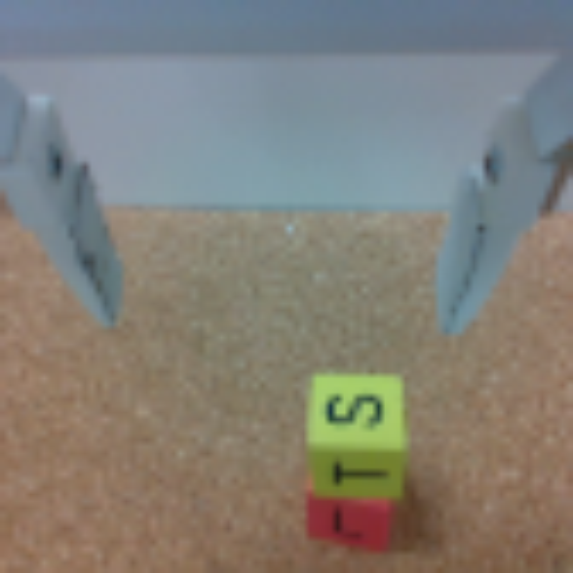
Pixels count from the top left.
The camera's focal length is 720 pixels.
closer one (the surface at x=426, y=303, the surface at x=180, y=92)	The surface at x=426, y=303
distance camera to the surface at x=549, y=221	45 cm
viewer distance to the surface at x=173, y=187	48 cm
the surface at x=439, y=201 depth value	46 cm
the surface at x=337, y=105 z distance from camera	52 cm
3D dist the surface at x=180, y=92 to the surface at x=426, y=303	26 cm
the surface at x=235, y=92 / the surface at x=337, y=105 distance	8 cm
